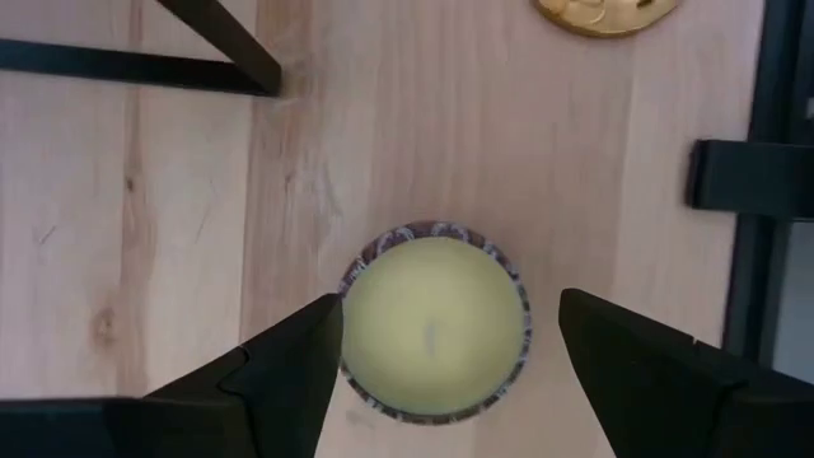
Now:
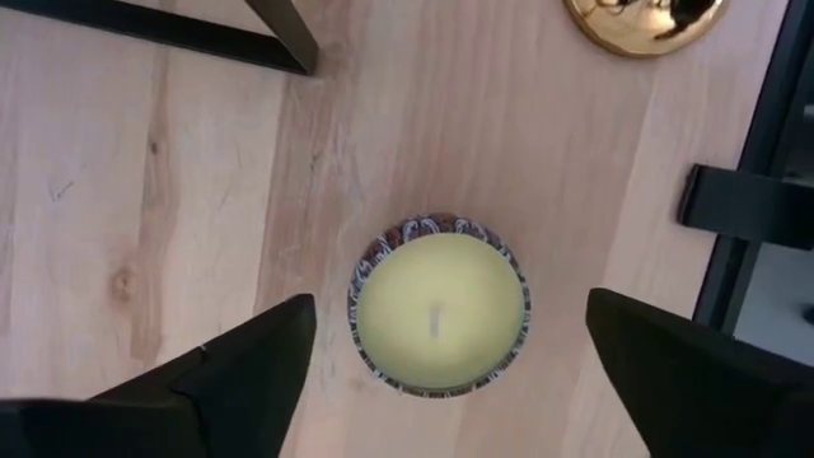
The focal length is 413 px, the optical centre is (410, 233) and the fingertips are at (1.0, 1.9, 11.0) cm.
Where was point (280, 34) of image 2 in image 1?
[236, 60]
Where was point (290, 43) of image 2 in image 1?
[247, 68]
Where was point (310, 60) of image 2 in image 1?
[274, 81]
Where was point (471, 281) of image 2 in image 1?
[460, 286]
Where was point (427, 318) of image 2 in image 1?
[421, 333]
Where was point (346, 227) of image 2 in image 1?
[326, 247]
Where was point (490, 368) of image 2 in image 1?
[497, 385]
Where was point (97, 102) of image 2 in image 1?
[74, 146]
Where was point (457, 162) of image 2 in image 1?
[435, 167]
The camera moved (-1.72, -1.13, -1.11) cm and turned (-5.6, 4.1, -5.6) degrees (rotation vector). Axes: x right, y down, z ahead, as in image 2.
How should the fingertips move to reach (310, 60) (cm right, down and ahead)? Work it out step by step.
Same point in image 1: (274, 81)
Lens distortion: small
With the camera's turn undone = (274, 81) rotated by (5.6, -4.1, 5.6) degrees = (252, 13)
Parallax in x = 252 - 310 = -58 px
Pixels from centre = 252 - 410 = -158 px
Depth = (focal length * move right - pixels from centre * move ahead) / parallax = (413 * (-1.72) - (-158) * (-1.11)) / (-58) = (-710.36 - 175.38) / (-58) = -885.74 / (-58) = 15.3 cm
Right of the camera = (x - centre x) * depth / focal length = (310 - 410) * 15.3 / 413 = -3.7 cm
Down from the camera = (y - centre y) * depth / focal length = (60 - 233) * 15.3 / 413 = -6.4 cm
Offset = (right, down, depth) - fingertips = (-3.7, -6.4, 15.3) - (1.0, 1.9, 11.0) = (-4.7, -8.3, 4.3) cm
Between the fingers? no
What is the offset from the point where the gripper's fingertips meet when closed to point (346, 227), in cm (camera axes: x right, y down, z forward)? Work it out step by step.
Same point in image 1: (326, 247)
Lens distortion: small
With the camera's turn undone = (326, 247) rotated by (5.6, -4.1, 5.6) degrees = (295, 197)
Parallax in x = 295 - 346 = -51 px
Pixels from centre = 295 - 410 = -115 px
Depth = (focal length * move right - pixels from centre * move ahead) / parallax = (413 * (-1.72) - (-115) * (-1.11)) / (-51) = (-710.36 - 127.65) / (-51) = -838.01 / (-51) = 16.4 cm
Right of the camera = (x - centre x) * depth / focal length = (346 - 410) * 16.4 / 413 = -2.5 cm
Down from the camera = (y - centre y) * depth / focal length = (227 - 233) * 16.4 / 413 = -0.2 cm
Offset = (right, down, depth) - fingertips = (-2.5, -0.2, 16.4) - (1.0, 1.9, 11.0) = (-3.5, -2.1, 5.4) cm
Between the fingers? no
